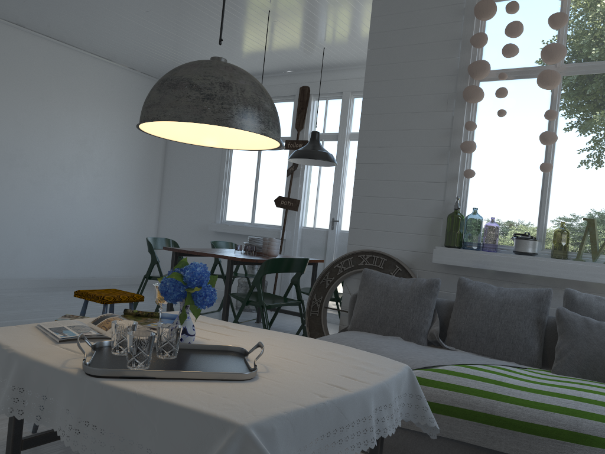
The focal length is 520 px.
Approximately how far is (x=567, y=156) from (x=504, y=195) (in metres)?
0.52

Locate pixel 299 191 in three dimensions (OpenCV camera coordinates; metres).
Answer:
(-0.05, -0.68, 7.95)

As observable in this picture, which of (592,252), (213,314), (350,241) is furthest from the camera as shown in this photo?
(213,314)

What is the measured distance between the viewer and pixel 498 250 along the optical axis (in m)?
4.08

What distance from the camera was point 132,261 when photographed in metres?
9.22

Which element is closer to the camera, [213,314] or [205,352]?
[205,352]

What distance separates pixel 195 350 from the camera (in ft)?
6.85

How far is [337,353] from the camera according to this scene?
2.30 metres

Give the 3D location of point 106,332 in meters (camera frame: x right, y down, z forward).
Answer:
(-0.84, 0.41, 2.23)

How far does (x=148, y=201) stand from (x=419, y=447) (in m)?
7.61

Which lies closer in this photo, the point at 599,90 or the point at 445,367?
the point at 445,367

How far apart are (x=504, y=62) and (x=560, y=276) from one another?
68.7 inches

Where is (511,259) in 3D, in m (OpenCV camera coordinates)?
(1.53, 0.17, 3.85)

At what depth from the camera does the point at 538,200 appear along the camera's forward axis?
3981 mm

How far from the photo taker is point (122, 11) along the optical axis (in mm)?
6367

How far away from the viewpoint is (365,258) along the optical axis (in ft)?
15.1

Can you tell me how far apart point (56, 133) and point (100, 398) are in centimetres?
725

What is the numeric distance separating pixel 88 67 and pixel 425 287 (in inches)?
268

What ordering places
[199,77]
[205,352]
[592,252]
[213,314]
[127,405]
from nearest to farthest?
[127,405]
[199,77]
[205,352]
[592,252]
[213,314]

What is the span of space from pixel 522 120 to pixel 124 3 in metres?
4.68

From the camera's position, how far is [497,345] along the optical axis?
3.44 meters

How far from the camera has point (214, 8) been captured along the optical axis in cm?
600

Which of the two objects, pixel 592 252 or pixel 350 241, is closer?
pixel 592 252
